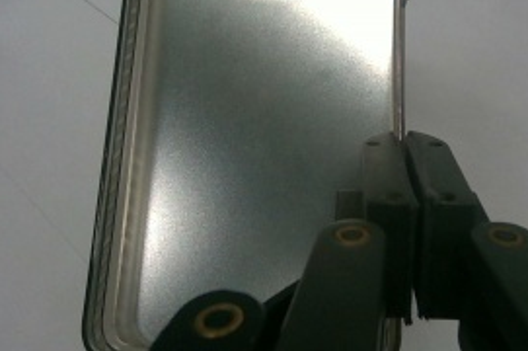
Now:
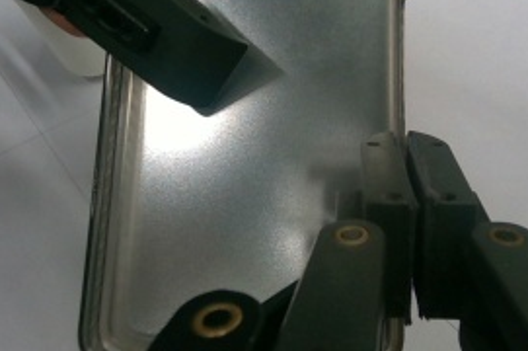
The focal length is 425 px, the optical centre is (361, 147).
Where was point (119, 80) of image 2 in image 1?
moved
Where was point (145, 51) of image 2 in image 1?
moved
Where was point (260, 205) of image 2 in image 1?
moved
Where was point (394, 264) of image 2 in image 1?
on the gripper
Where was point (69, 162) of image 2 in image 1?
out of view
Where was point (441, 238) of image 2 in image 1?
on the gripper
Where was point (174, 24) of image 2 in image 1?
moved
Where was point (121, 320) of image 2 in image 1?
moved
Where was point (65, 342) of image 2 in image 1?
out of view
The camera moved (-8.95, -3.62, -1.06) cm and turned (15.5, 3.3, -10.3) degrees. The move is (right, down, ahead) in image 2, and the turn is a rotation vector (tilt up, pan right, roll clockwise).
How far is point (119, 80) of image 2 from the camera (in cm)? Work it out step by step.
In image 1: it moved, so can't triangulate
Estimated depth ≈ 10.2 cm
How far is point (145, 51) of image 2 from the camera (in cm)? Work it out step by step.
In image 1: it moved, so can't triangulate
Estimated depth ≈ 8.8 cm
